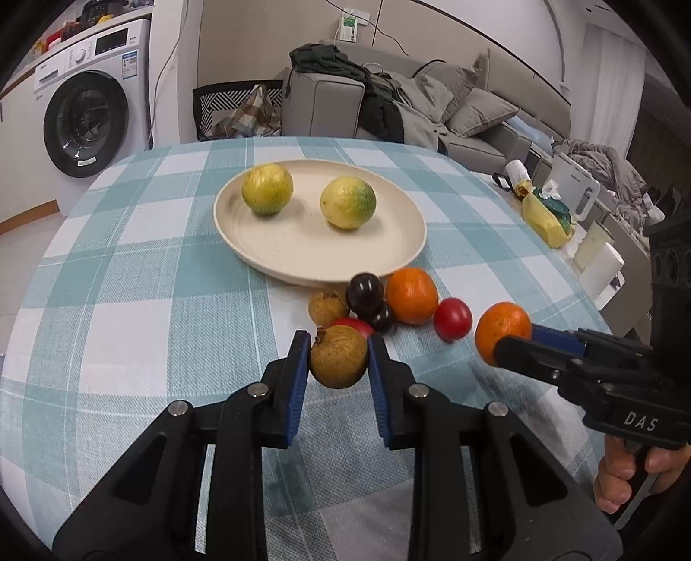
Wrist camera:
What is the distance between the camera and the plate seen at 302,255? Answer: 21.9 centimeters.
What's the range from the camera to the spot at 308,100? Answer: 81.5 centimeters.
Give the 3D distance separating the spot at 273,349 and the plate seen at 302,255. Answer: 8.7 centimeters.
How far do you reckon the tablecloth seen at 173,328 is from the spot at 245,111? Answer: 143.2 centimeters.
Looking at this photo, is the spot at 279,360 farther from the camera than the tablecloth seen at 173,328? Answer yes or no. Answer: No.
